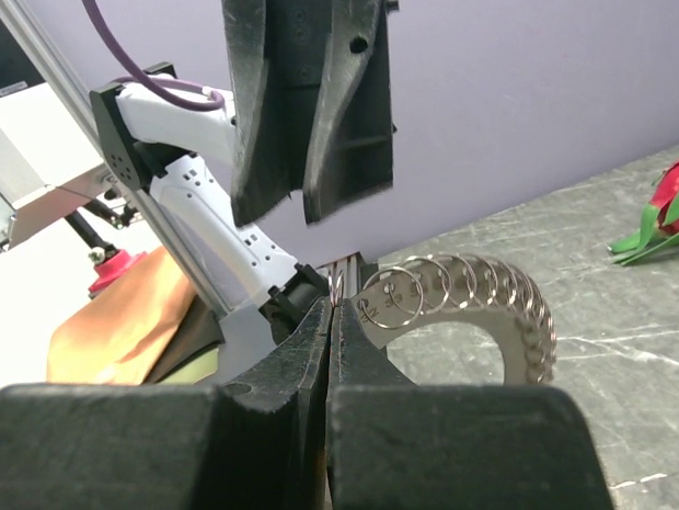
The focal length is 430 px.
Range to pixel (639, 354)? 0.415 meters
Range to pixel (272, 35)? 0.191 meters
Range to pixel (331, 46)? 0.178 meters
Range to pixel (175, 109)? 0.397 meters
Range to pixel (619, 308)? 0.472 meters
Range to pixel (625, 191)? 0.652 meters
